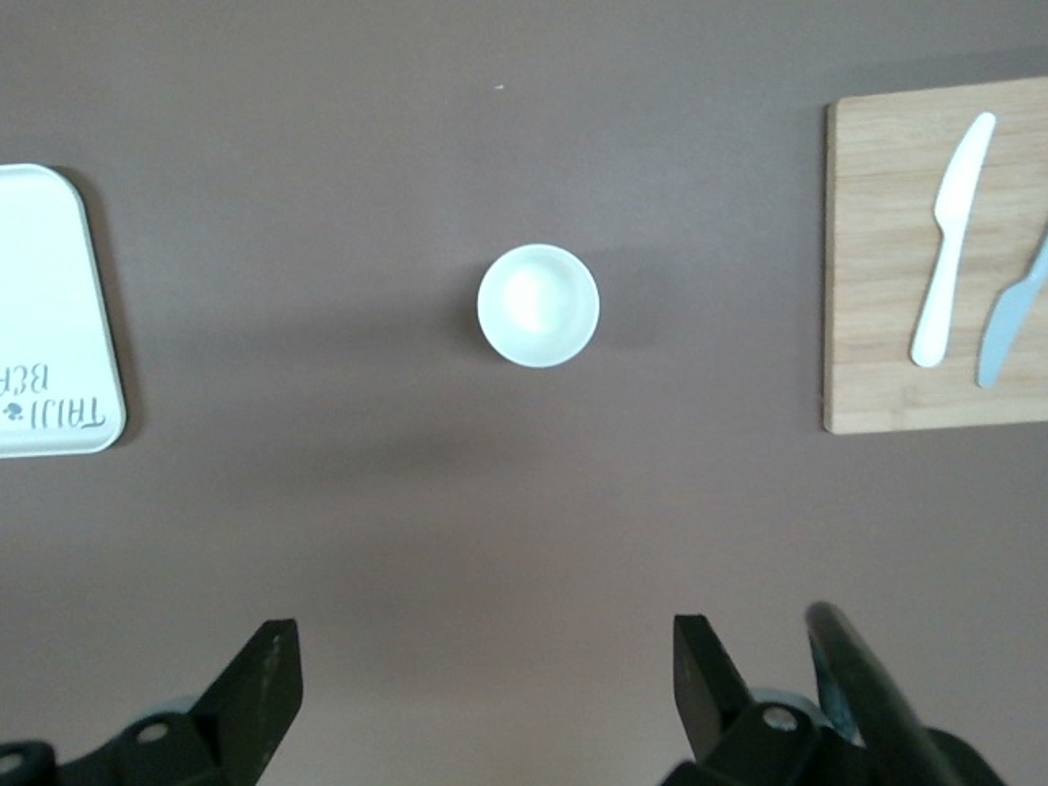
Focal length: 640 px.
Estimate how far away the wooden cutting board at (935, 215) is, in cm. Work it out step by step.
Actual size ≈ 23.7 cm
Edge pixels: (935, 89), (935, 426)
Size in pixels = 426 − 89 = 337 px
Distance from the camera = focal length × actual size ÷ size in pixels = 640 × 23.7 ÷ 337 = 45.0 cm
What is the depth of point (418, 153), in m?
0.46
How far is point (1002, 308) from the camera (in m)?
0.45
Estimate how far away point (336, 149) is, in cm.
45.9
